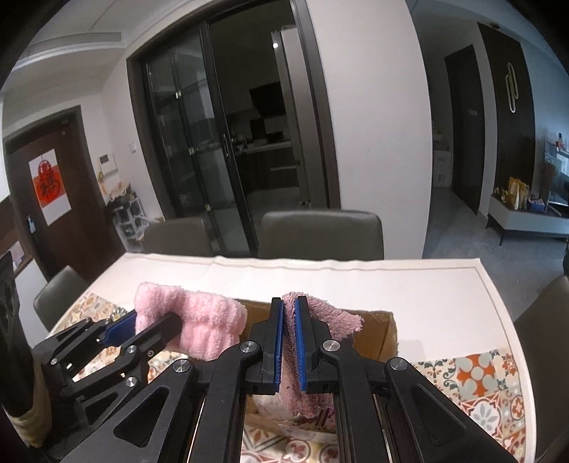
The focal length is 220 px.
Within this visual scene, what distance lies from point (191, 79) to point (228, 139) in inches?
23.64

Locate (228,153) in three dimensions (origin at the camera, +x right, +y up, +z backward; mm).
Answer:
(-420, 652, -1420)

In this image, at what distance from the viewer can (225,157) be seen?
1.444 meters

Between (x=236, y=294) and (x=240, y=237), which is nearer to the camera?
(x=236, y=294)

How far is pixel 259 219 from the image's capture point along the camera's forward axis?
259.0 cm

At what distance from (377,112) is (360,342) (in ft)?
3.837

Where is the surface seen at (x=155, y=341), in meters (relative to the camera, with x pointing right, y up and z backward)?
(-0.086, -0.062, -0.113)

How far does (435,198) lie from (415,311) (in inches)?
110.99

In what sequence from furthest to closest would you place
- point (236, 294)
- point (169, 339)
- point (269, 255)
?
1. point (269, 255)
2. point (236, 294)
3. point (169, 339)

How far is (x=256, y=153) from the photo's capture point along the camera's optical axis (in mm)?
3181

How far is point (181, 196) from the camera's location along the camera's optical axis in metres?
1.795

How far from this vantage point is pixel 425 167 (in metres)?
1.042

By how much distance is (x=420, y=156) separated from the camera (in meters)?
1.019

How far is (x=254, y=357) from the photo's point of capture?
7.2 cm

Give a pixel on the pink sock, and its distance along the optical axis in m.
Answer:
(199, 321), 0.145 m

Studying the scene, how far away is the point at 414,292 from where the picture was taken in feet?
1.396

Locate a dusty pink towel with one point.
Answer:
(334,317)

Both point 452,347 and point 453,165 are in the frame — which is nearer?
point 452,347

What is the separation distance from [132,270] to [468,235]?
2.609 meters
